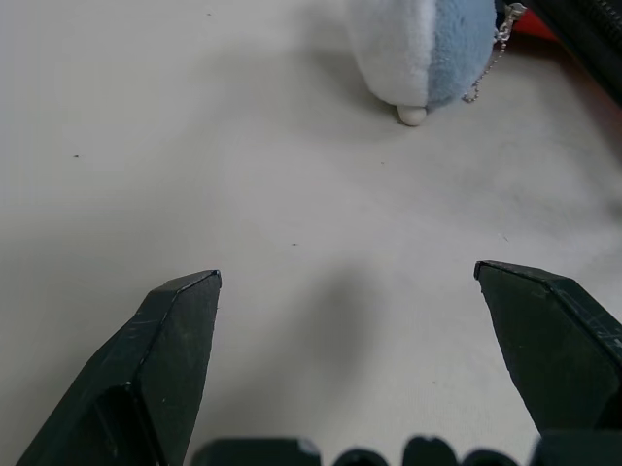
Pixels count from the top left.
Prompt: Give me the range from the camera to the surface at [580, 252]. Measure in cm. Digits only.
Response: 16.1

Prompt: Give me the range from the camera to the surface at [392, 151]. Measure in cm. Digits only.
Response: 17.6

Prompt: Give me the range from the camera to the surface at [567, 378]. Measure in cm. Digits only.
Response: 7.0

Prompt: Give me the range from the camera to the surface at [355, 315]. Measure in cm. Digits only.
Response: 14.0

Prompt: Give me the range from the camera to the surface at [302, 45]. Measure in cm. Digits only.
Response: 20.6

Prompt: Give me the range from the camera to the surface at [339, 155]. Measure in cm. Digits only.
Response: 17.3

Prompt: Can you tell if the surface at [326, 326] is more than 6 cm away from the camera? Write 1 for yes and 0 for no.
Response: 1

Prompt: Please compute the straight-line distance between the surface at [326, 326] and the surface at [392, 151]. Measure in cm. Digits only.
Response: 8.7

